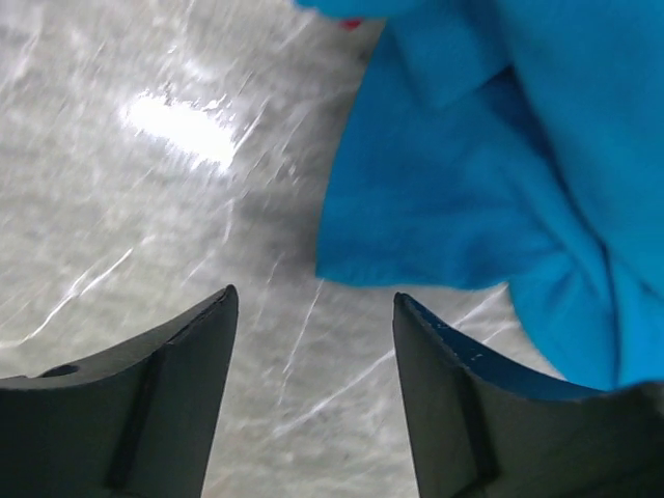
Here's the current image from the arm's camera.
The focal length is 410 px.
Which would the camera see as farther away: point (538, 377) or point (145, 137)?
Point (145, 137)
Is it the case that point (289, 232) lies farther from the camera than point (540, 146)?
Yes
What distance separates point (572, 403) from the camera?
4.3 centimetres
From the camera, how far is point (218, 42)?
14.1 centimetres
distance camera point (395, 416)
23.2 centimetres
